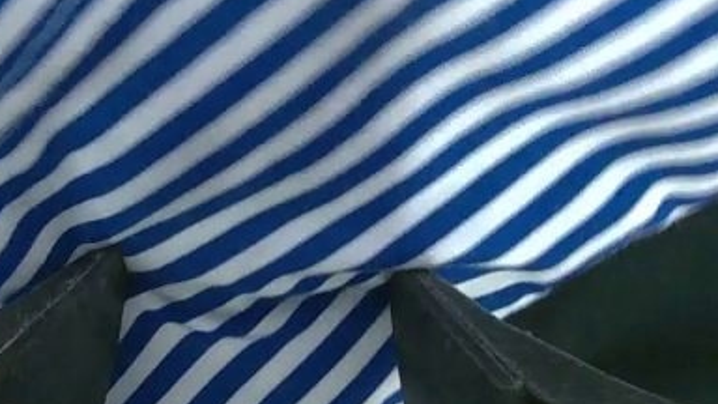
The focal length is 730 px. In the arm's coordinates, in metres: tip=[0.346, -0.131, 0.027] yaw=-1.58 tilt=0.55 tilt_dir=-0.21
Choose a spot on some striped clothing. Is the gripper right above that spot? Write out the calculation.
Striped clothing: pixel (296, 6)
Where the gripper would land: (249, 271)
Offset right in the picture ≈ 0.004 m
Offset up in the picture ≈ 0.055 m
Picture right, in the arm's axes = (cos(yaw), sin(yaw)) = (cos(-1.58), sin(-1.58)) = (-0.009, -1.000)
Picture up, in the arm's axes = (-sin(yaw), cos(yaw)) = (1.000, -0.009)
Move = offset right * picture right + offset up * picture up = 0.004 * (-0.009, -1.000) + 0.055 * (1.000, -0.009) = (0.055, -0.004) m
New position = tip + move = (0.346, -0.131) + (0.055, -0.004) = (0.401, -0.135) m
Length of the move = sqrt(0.055^2 + (-0.004)^2) = 0.055 m
Lined up (within 0.02 m)? 0.055 >= 0.02, so no
